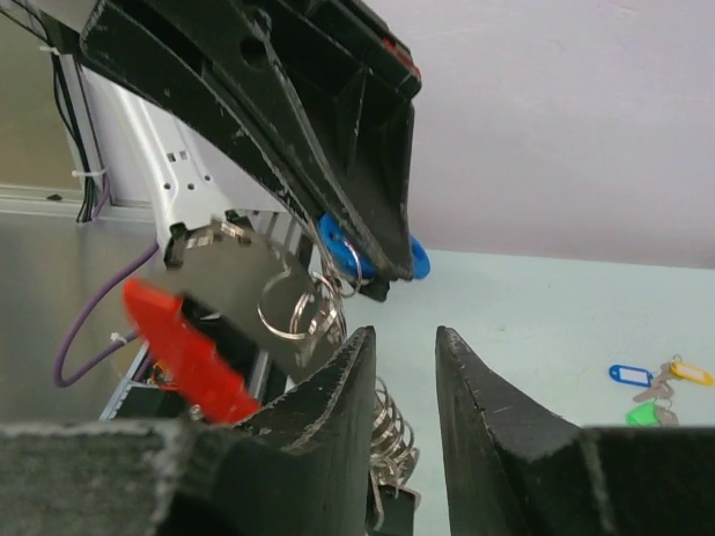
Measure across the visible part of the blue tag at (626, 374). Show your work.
Actual size ≈ 4.9 cm
Edge pixels: (608, 371), (652, 379)
Size in the image = √((652 − 608)² + (379 − 371)²) = 45 px
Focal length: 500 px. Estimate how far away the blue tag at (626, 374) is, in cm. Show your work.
Depth = focal length × actual size / size in the image = 500 × 4.9 / 45 = 54.4 cm
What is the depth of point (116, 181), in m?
0.72
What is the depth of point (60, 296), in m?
0.56
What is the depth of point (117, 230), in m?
0.68
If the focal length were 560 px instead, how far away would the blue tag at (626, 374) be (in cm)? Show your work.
Depth = focal length × actual size / size in the image = 560 × 4.9 / 45 = 61.0 cm
